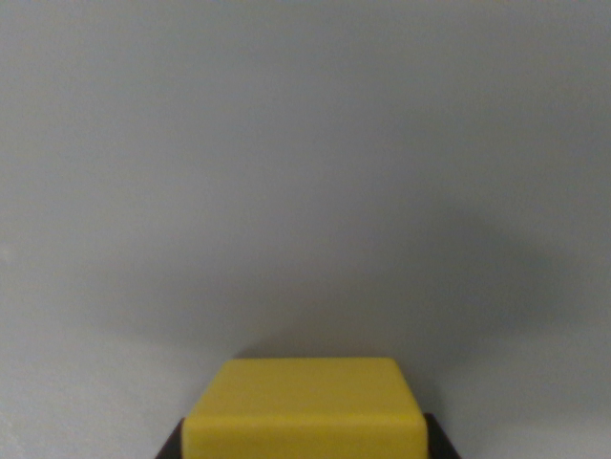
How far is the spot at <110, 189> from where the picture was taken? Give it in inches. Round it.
About 6 in.
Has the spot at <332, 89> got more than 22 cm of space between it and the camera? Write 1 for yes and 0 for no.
0
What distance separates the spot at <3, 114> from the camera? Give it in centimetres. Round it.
About 15 cm.
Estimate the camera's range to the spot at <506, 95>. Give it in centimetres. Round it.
About 14 cm.
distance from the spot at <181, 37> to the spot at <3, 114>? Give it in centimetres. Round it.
About 5 cm.
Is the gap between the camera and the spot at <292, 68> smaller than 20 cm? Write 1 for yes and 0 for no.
1
